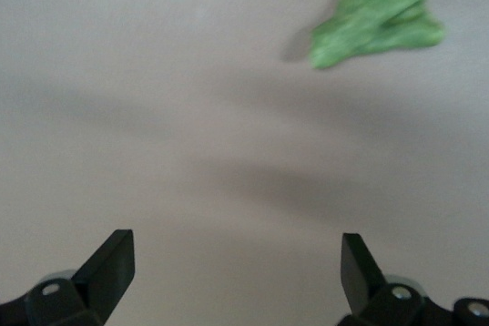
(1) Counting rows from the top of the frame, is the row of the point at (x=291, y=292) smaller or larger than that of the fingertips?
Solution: The row number is larger for the point at (x=291, y=292).
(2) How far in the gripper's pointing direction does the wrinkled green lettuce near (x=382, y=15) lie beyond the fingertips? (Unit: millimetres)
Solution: It's 132 millimetres.
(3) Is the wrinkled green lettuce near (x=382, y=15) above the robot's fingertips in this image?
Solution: Yes.
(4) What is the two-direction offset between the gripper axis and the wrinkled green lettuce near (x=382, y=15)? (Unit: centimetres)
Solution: It's 10.8 centimetres right and 13.3 centimetres up in the gripper's frame.
